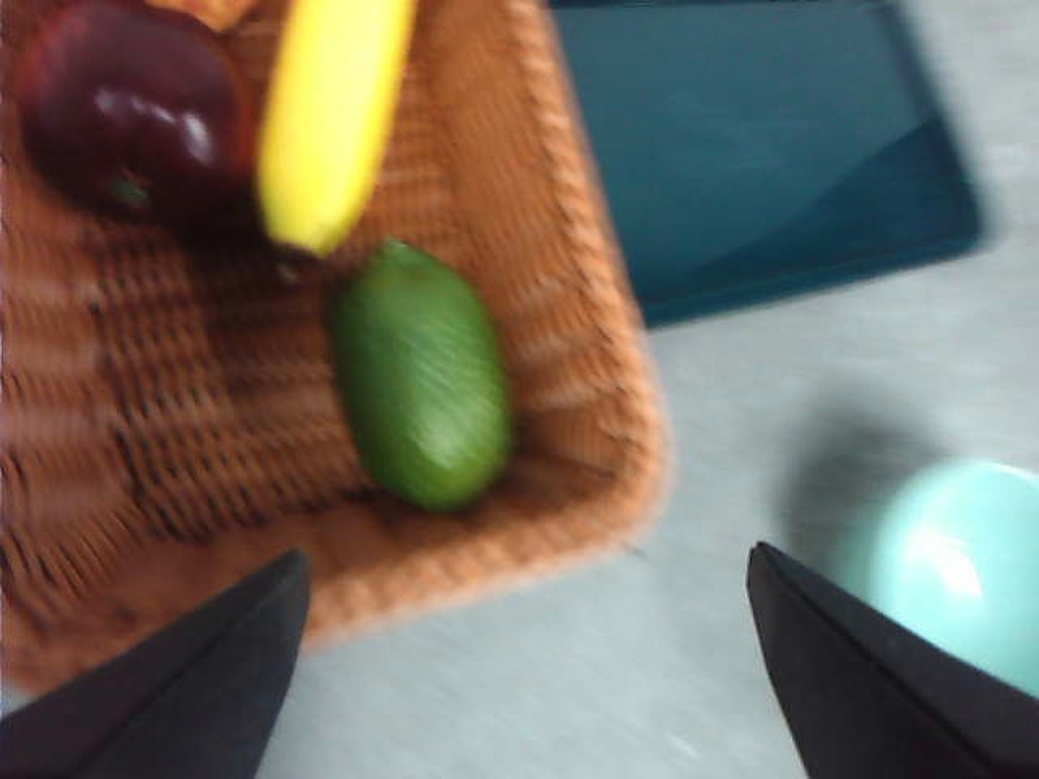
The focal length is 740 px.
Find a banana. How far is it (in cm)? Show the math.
Pixel: (336, 77)
Opposite edges: (267, 105), (389, 133)
Apparent size = sqrt((389 - 267)^2 + (133 - 105)^2) = 125 px
Real size: about 4.0 cm
Depth = focal length * real size / apparent size = 740 * 4.0 / 125 = 23.7 cm
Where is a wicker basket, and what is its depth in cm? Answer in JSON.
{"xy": [179, 450], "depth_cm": 24.7}
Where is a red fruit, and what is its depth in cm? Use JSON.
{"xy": [138, 125], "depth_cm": 21.0}
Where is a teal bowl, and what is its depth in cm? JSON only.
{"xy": [944, 559], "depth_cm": 34.0}
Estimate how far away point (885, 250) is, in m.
0.368
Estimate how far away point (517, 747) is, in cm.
26.5
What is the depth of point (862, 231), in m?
0.366
